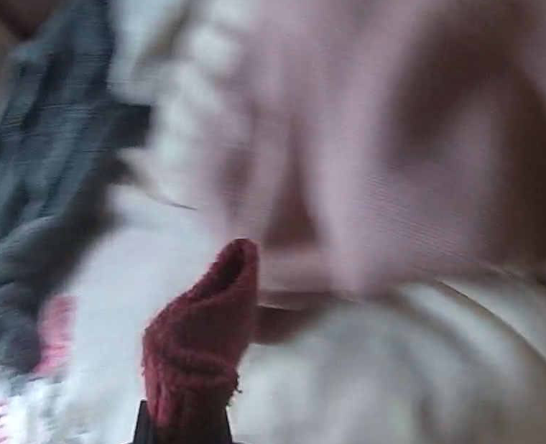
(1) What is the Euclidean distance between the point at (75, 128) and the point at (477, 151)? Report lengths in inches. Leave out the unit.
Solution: 18.0
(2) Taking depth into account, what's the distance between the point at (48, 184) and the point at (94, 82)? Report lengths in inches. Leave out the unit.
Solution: 5.5
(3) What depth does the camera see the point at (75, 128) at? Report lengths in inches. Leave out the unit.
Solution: 19.1
